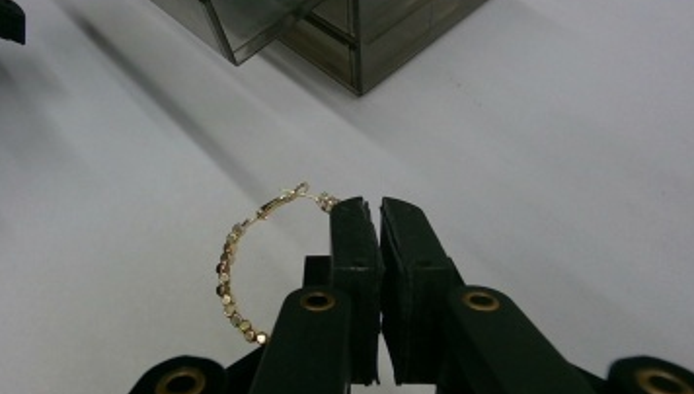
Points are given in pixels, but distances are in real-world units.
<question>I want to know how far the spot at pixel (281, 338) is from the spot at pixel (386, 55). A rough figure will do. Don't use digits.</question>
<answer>twenty centimetres</answer>
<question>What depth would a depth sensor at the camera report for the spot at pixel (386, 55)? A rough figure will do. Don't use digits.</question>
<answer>twenty-three centimetres</answer>
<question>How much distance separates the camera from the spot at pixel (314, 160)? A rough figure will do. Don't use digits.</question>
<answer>twenty-two centimetres</answer>
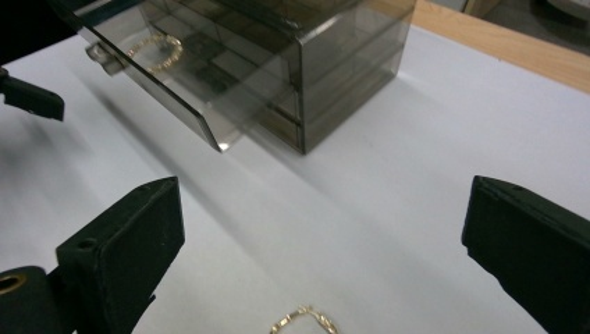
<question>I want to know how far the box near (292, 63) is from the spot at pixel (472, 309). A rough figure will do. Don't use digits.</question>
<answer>eighteen centimetres</answer>
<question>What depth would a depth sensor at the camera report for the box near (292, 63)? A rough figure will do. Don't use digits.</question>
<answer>eighteen centimetres</answer>
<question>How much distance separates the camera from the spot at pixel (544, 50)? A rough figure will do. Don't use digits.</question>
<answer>thirty-four centimetres</answer>
